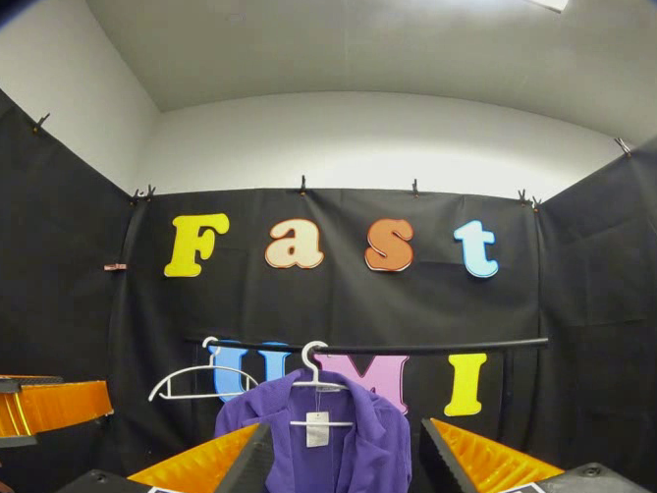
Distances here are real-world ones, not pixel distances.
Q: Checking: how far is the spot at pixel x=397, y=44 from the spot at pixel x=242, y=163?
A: 136.8cm.
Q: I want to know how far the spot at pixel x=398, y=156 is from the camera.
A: 178.2cm.
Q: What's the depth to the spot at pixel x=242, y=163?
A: 178.8cm.
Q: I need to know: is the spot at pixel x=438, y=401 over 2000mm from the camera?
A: No.
